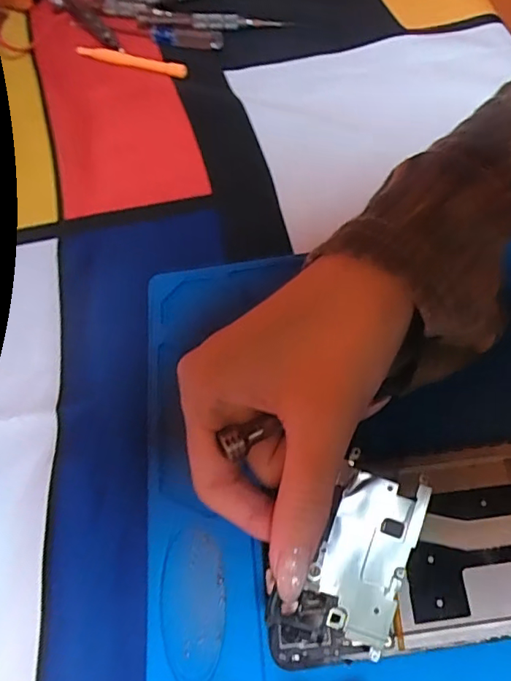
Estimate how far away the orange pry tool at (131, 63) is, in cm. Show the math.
Opposite edges: (75, 48), (188, 73)
Real span across the line of sight ≈ 7.9 cm
Span in the image = √((188 - 75)² + (73 - 48)²) = 116 px
Focal length ≈ 530 px
Distance from the camera = focal length · real span / span in the image = 530 · 7.9 / 116 = 36.1 cm
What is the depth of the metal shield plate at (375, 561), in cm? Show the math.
Opposite edges: (391, 480), (346, 639)
Real span across the line of sight ≈ 5.9 cm
Span in the image = √((391 - 346)² + (639 - 480)²) = 165 px
Distance from the camera = focal length · real span / span in the image = 530 · 5.9 / 165 = 19.0 cm
